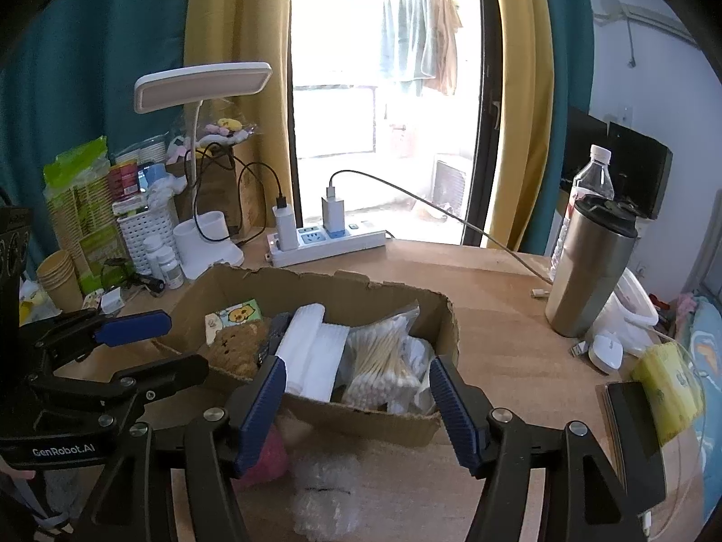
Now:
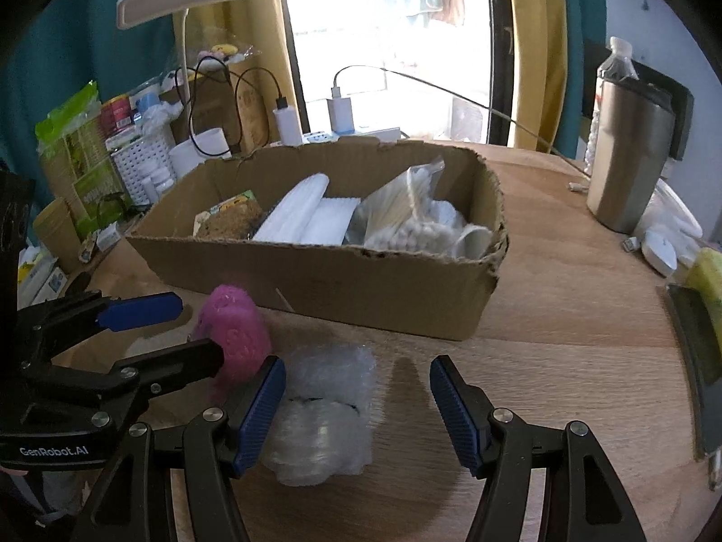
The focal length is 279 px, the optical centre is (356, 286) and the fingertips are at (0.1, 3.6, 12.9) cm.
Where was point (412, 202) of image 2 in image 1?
[391, 347]
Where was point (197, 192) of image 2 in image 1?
[206, 296]
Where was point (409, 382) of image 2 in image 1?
[382, 475]
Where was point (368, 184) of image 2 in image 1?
[357, 315]
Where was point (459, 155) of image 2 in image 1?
[433, 298]
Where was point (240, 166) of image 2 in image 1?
[246, 277]
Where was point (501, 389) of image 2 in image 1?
[446, 481]
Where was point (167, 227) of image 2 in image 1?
[181, 327]
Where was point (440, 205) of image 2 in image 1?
[413, 341]
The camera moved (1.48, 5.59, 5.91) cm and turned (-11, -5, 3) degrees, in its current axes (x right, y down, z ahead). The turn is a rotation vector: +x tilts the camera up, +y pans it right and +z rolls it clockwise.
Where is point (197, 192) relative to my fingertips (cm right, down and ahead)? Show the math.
In image 1: (206, 296)
Lens distortion: too large to triangulate
Depth ≈ 23.8 cm
Right of the camera ≈ -16.2 cm
Down from the camera ≈ -9.5 cm
Offset = (right, down, depth) − fingertips = (-16.2, -9.5, 23.8) − (0.1, 3.6, 12.9) = (-16.3, -13.1, 10.9) cm
Between the fingers? no
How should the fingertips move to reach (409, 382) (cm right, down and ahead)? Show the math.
In image 1: (382, 475)
Lens distortion: too large to triangulate
Depth ≈ 14.0 cm
Right of the camera ≈ 2.8 cm
Down from the camera ≈ 5.1 cm
Offset = (right, down, depth) − fingertips = (2.8, 5.1, 14.0) − (0.1, 3.6, 12.9) = (2.7, 1.5, 1.1) cm
Between the fingers? maybe
